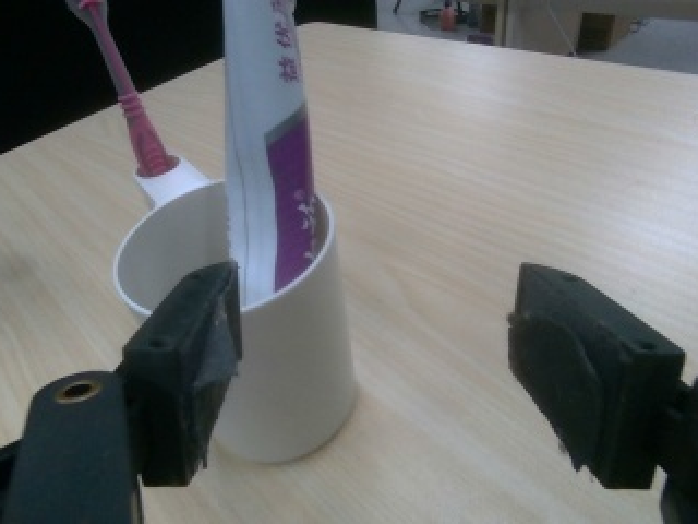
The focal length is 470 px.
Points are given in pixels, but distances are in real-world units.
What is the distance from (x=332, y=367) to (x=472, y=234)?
142 mm

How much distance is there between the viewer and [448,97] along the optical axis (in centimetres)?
42.1

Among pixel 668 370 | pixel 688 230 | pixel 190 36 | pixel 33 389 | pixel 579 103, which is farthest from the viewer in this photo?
pixel 190 36

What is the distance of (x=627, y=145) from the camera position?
0.329 m

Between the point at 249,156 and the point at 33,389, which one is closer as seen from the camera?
the point at 249,156

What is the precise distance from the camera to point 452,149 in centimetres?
35.5

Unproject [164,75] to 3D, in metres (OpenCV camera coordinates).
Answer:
(-0.250, -0.252, 0.629)

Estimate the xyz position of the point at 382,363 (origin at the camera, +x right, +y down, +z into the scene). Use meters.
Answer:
(0.016, 0.048, 0.224)

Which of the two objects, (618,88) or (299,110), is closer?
(299,110)

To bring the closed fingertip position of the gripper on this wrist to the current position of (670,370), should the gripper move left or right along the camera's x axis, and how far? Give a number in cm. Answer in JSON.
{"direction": "right", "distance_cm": 4.1}

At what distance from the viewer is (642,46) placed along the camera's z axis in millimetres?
2167

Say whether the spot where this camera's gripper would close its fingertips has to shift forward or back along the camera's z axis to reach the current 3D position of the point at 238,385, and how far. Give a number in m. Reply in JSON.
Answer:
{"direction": "forward", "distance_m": 0.049}

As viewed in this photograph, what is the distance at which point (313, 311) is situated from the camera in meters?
0.150

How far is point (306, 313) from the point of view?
5.83 inches

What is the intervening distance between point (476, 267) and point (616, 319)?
18.8 cm

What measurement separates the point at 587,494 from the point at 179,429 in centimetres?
16.3

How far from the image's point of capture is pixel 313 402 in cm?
17.8

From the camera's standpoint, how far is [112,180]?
389 millimetres

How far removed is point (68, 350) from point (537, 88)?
40.3 cm

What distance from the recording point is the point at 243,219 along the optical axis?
0.556 ft

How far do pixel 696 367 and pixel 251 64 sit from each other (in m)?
0.215

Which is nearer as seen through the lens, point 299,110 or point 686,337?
point 299,110

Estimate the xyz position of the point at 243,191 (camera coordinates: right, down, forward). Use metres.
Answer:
(-0.038, -0.025, 0.167)

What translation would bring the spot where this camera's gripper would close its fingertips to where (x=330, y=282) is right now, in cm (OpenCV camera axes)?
(-1.1, -0.2, 4.1)

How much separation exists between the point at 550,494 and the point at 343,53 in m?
0.489

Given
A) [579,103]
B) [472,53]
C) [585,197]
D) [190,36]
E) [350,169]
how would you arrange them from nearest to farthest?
[585,197]
[350,169]
[579,103]
[472,53]
[190,36]

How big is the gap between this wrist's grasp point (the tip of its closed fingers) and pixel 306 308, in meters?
0.039
